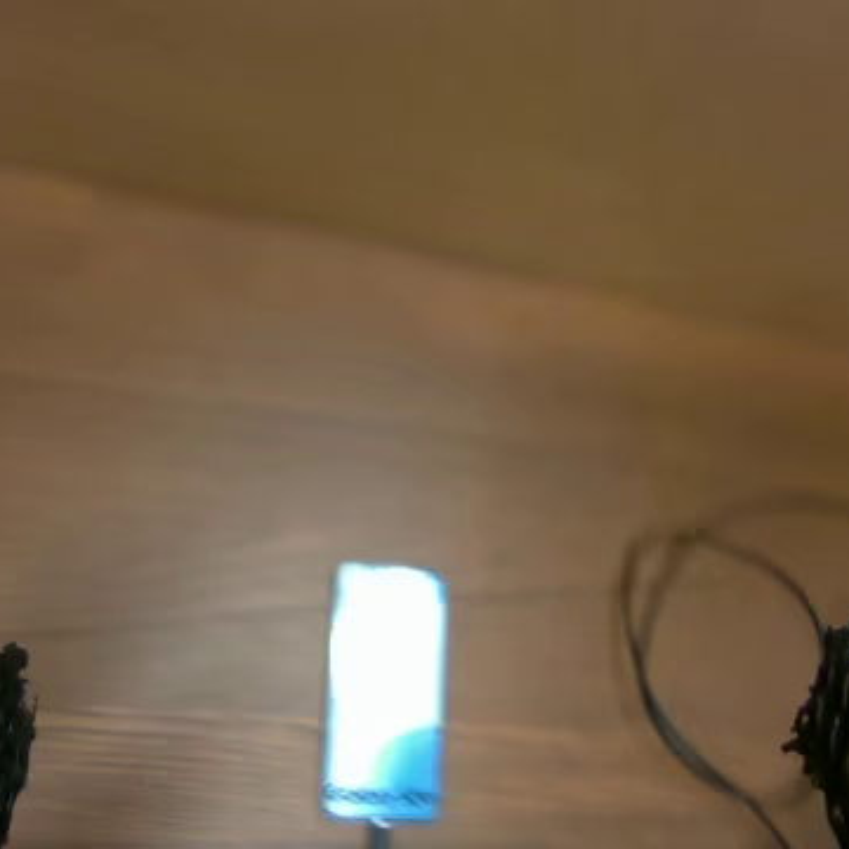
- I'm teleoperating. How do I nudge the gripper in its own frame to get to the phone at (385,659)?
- 0.8 centimeters left / 29.9 centimeters down / 32.6 centimeters forward
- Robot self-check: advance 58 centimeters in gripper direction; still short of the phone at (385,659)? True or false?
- False
